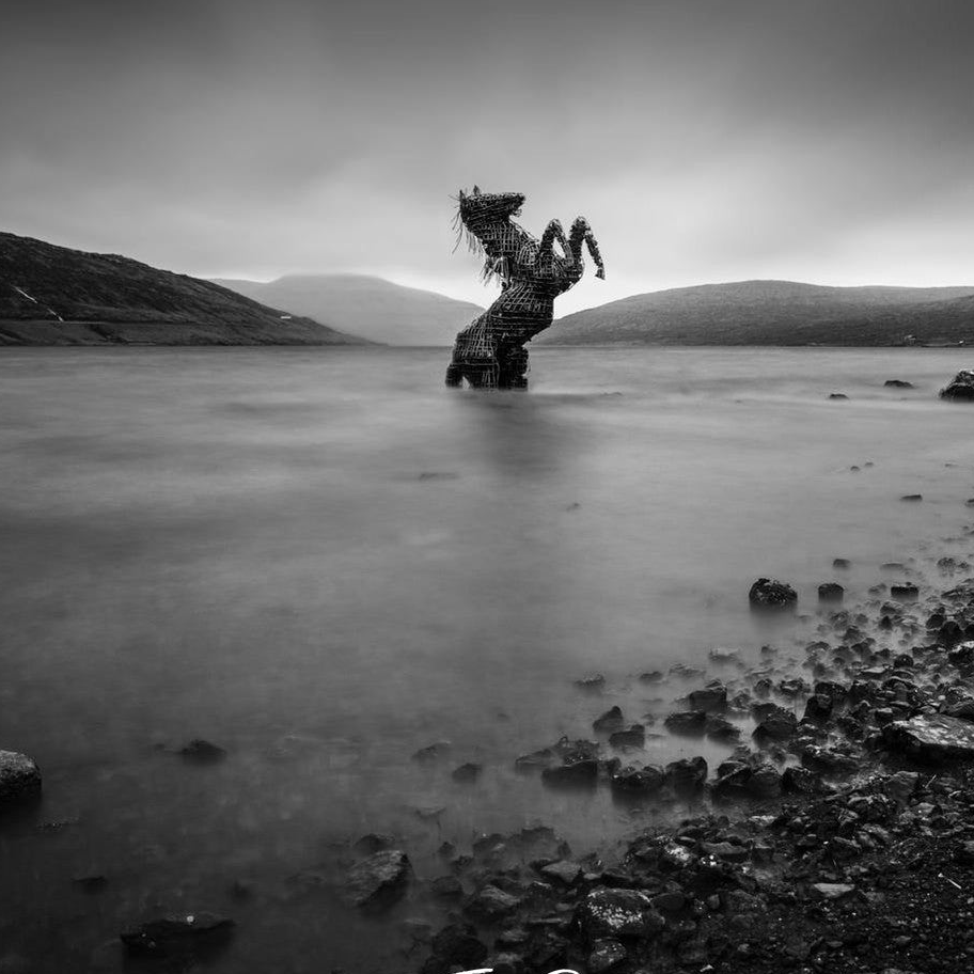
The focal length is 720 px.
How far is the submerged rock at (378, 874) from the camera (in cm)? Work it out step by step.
Opposite edges: (346, 877), (408, 877)
True span ≈ 28.6 cm
Apparent span = 408 − 346 = 62 px
Depth = focal length × true span ÷ apparent span = 720 × 28.6 ÷ 62 = 332.1 cm
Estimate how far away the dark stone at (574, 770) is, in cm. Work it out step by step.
Opposite edges: (543, 774), (599, 771)
True span ≈ 31.6 cm
Apparent span = √((599 − 543)² + (774 − 771)²) = 56 px
Depth = focal length × true span ÷ apparent span = 720 × 31.6 ÷ 56 = 406.3 cm
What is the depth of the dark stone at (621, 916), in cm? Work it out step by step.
Opposite edges: (578, 916), (664, 919)
True span ≈ 35.8 cm
Apparent span = √((664 − 578)² + (919 − 916)²) = 86 px
Depth = focal length × true span ÷ apparent span = 720 × 35.8 ÷ 86 = 299.7 cm
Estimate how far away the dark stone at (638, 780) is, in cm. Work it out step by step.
Opposite edges: (610, 779), (666, 777)
True span ≈ 31.0 cm
Apparent span = √((666 − 610)² + (779 − 777)²) = 56 px
Depth = focal length × true span ÷ apparent span = 720 × 31.0 ÷ 56 = 398.6 cm
